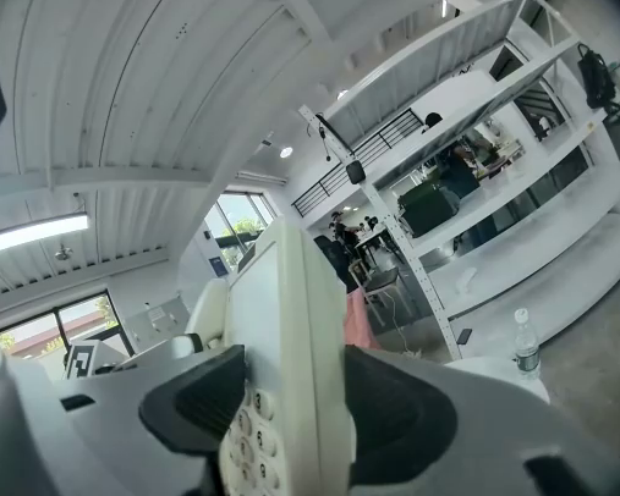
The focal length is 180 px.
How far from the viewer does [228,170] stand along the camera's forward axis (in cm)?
196.4

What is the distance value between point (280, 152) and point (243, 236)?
392.8 centimetres

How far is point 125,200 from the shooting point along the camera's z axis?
4.842ft

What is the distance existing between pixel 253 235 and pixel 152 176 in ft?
14.318

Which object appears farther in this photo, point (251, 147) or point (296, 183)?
point (296, 183)

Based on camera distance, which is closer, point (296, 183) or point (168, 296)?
point (168, 296)

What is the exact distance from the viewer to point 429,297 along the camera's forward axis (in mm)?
853

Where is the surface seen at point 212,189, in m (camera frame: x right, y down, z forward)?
(-1.229, -0.755, 2.095)

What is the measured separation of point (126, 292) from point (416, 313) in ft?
13.013

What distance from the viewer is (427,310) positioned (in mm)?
1506

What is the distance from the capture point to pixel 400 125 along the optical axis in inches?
213.29

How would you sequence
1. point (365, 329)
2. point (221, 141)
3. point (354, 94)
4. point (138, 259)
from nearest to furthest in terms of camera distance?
point (354, 94) → point (365, 329) → point (221, 141) → point (138, 259)

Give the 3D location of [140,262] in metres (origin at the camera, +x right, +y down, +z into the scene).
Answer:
(-2.897, 0.214, 2.388)

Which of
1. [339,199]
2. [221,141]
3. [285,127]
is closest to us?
[221,141]

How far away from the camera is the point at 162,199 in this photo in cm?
191.7

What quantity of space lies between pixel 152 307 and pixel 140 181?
1.787 metres

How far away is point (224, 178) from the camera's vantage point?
2066 millimetres

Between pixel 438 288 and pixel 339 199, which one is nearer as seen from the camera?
pixel 438 288

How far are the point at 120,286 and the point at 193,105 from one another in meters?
2.877

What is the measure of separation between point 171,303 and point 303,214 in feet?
21.586

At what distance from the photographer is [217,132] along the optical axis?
164.3cm

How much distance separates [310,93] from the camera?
189.05 inches

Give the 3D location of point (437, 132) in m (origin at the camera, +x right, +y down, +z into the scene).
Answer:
(0.601, -0.538, 0.704)
